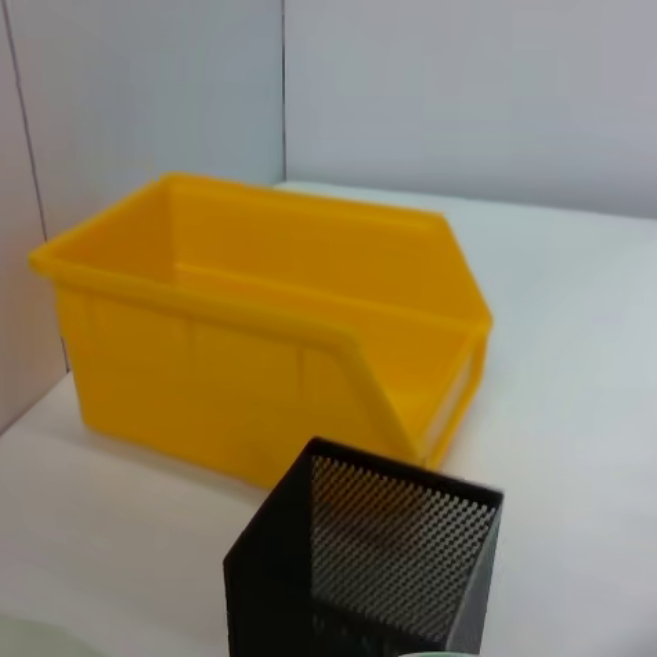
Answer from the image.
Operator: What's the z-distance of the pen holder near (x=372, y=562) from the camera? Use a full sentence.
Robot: The distance between the lens and the pen holder near (x=372, y=562) is 33.5 centimetres.
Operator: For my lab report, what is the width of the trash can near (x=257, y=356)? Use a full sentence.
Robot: The trash can near (x=257, y=356) is roughly 17.4 centimetres across.
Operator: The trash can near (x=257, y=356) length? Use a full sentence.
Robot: In the real world, the longest dimension of the trash can near (x=257, y=356) is about 24.4 centimetres.
